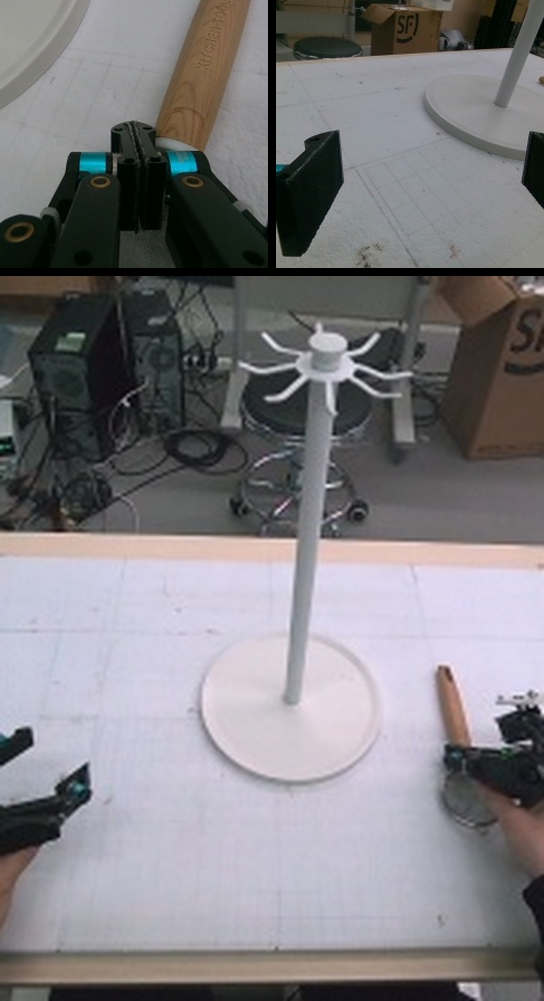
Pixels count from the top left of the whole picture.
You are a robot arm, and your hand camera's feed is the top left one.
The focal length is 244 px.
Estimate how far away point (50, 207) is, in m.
0.071
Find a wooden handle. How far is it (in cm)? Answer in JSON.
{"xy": [205, 73], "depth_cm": 10.6}
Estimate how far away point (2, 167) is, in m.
0.134
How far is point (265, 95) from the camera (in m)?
0.104
